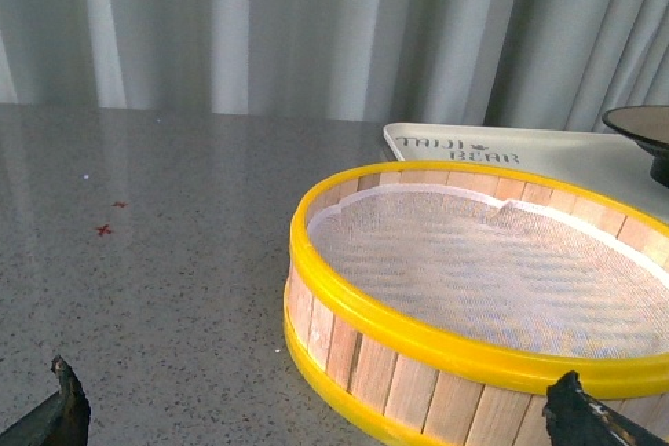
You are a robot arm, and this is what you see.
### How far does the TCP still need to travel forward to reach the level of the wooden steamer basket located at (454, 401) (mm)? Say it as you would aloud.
eighty-nine millimetres

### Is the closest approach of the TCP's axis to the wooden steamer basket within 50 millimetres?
no

